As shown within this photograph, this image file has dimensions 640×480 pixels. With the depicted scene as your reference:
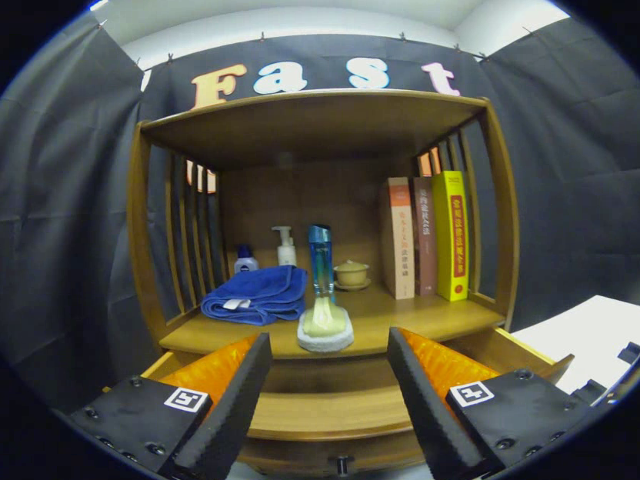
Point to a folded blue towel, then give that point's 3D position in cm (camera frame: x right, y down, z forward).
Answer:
[255,295], at (-11.4, 11.4, 42.8)

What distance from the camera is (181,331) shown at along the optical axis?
1.181 ft

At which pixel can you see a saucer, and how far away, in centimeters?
(353, 288), 57.4 centimeters

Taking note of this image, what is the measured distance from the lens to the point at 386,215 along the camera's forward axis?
53.2cm

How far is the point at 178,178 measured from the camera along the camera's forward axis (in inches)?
17.33

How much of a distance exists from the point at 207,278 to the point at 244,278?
0.113m

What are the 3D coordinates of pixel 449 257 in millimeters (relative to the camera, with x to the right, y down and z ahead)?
(240, 38, 424)

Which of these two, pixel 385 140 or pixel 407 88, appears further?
pixel 407 88

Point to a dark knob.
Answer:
(341, 464)

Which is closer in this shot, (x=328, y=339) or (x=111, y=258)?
(x=328, y=339)

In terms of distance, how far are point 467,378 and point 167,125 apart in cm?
47.4

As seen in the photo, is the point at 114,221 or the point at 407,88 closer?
the point at 114,221

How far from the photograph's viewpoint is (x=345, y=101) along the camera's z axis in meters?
0.321

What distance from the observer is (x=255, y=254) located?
0.657 meters

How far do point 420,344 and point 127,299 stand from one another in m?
1.095

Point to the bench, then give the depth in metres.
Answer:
(409, 318), 0.378 metres

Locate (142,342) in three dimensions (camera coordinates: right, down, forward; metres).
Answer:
(-0.770, 0.514, 0.803)

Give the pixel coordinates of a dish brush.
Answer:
(323, 310)

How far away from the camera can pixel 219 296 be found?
42.5cm

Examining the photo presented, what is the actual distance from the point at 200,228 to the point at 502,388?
23.18 inches

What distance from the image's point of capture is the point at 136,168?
11.93 inches

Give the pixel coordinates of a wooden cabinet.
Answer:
[353,216]

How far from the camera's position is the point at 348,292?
58.5 cm
